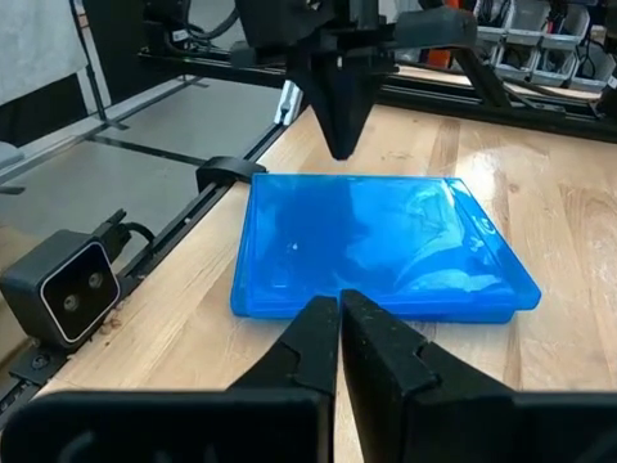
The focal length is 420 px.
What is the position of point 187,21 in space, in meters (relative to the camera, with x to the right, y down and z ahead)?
(-0.171, -0.296, 0.580)

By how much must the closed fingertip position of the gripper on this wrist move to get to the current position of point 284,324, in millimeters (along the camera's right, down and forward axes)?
(-22, 37, 138)

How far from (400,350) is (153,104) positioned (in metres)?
2.87

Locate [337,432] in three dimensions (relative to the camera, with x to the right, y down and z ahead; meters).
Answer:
(0.014, 0.096, 0.198)

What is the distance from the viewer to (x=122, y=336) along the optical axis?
9.26 inches

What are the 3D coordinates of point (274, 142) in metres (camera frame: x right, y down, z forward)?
(-0.037, -0.095, 0.442)

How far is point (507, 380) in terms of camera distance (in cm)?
22.5

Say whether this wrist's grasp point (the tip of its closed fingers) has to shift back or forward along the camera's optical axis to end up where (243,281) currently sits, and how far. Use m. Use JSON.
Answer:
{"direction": "forward", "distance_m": 0.141}

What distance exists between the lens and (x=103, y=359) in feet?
0.73

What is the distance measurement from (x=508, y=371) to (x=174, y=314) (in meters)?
0.19

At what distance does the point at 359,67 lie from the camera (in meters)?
0.29

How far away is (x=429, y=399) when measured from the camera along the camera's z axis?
2.19 inches

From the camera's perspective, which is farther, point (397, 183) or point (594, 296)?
point (397, 183)

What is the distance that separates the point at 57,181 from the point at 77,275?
197.0 centimetres

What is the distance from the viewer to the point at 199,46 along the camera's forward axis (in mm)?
604

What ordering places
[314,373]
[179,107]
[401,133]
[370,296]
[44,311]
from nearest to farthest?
[314,373] → [44,311] → [370,296] → [401,133] → [179,107]

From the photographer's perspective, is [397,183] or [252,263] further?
[397,183]

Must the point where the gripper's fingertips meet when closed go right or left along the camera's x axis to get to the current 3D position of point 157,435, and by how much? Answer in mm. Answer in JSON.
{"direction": "left", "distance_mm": 21}

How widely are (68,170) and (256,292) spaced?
2.08m

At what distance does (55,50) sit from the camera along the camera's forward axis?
209.9 centimetres

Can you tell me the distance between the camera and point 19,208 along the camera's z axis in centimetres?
170.2

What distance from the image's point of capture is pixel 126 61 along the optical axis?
2550mm

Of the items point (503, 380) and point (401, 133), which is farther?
point (401, 133)

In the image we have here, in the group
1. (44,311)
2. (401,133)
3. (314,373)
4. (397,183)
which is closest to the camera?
(314,373)

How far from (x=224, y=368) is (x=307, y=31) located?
0.647 feet

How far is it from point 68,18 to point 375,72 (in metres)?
2.46

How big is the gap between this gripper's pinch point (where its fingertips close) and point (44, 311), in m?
0.17
